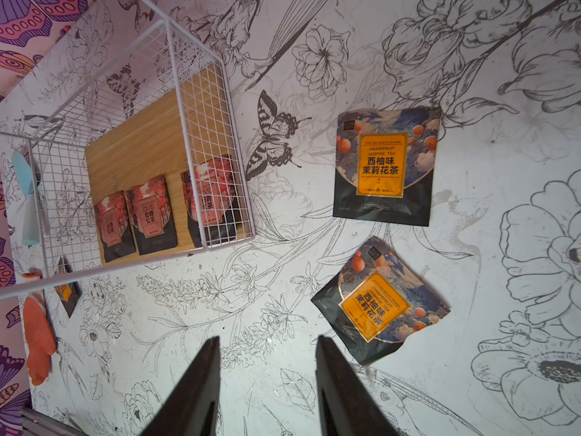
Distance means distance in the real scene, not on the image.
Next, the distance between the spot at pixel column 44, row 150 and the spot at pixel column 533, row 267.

A string stretched from the spot at pixel column 44, row 150 to the spot at pixel column 533, row 267 would measure 0.749 m.

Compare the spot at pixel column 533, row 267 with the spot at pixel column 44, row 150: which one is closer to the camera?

Of the spot at pixel column 533, row 267 and the spot at pixel column 44, row 150, the shallower in depth is the spot at pixel column 533, row 267.

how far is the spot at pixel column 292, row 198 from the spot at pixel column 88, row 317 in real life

A straight line from the spot at pixel column 88, row 317 to the spot at pixel column 292, row 198 would be 0.459 m long.

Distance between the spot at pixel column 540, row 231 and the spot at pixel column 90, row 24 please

The spot at pixel column 540, row 231 and the spot at pixel column 90, row 24 are 0.619 m apart.

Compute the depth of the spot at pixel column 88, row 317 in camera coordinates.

Looking through the camera, the spot at pixel column 88, row 317 is about 0.426 m away.

